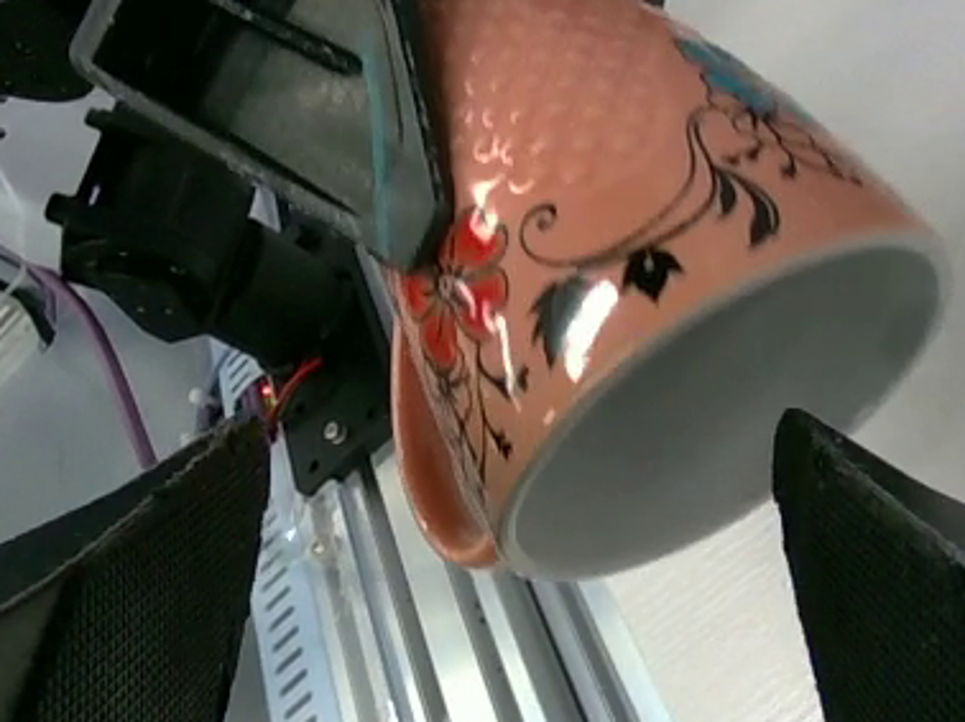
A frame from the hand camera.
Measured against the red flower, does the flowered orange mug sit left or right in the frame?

right

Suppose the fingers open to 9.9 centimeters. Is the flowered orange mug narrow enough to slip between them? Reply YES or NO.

YES

